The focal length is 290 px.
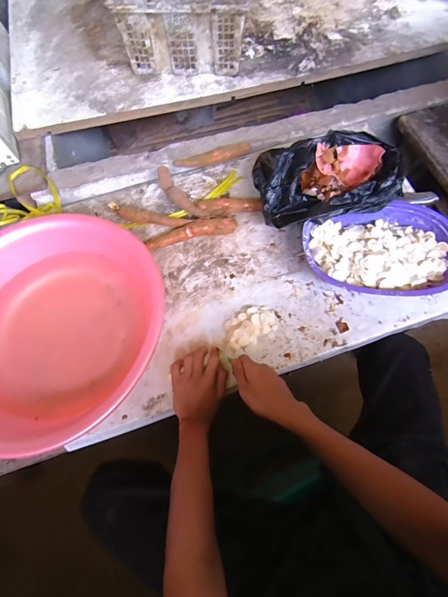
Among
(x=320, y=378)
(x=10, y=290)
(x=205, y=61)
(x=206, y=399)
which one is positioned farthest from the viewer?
(x=320, y=378)

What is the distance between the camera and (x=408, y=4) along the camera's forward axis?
94.0cm

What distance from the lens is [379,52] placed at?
867mm

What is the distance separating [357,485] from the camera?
1.216 feet

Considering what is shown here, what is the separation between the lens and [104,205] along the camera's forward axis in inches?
29.04

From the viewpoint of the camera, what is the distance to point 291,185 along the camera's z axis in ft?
1.958

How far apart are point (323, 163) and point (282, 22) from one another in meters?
0.691

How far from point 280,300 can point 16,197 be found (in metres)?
0.691

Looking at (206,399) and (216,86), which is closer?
(206,399)

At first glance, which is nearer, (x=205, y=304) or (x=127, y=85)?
(x=205, y=304)

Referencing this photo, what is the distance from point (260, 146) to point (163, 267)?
426 mm

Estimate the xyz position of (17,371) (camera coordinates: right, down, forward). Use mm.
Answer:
(-396, 141, 564)

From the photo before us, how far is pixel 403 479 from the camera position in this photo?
358mm

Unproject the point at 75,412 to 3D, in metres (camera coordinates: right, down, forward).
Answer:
(-0.270, 0.207, 0.535)

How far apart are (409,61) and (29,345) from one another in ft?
4.608

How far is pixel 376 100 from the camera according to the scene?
827mm

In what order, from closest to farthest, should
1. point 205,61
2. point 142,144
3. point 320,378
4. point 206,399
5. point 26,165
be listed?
1. point 206,399
2. point 26,165
3. point 205,61
4. point 320,378
5. point 142,144

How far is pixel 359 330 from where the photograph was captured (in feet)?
1.930

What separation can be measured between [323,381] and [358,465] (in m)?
0.769

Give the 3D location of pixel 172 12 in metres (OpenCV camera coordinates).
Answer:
(-0.122, -0.678, 0.696)

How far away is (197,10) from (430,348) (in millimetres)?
1379

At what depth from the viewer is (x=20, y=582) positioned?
1.035 metres

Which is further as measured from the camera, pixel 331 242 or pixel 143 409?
pixel 331 242
